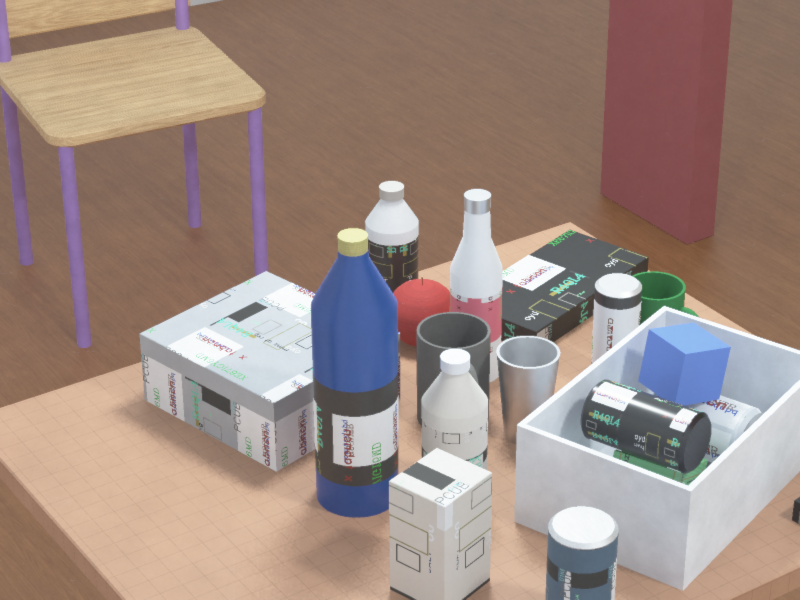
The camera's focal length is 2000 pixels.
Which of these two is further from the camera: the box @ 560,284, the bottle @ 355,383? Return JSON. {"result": "box"}
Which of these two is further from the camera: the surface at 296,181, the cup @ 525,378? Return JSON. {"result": "surface at 296,181"}
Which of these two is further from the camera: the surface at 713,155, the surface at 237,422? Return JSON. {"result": "surface at 713,155"}
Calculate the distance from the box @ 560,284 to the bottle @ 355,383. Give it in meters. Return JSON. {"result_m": 0.52}
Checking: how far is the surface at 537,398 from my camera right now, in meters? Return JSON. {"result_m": 2.18}
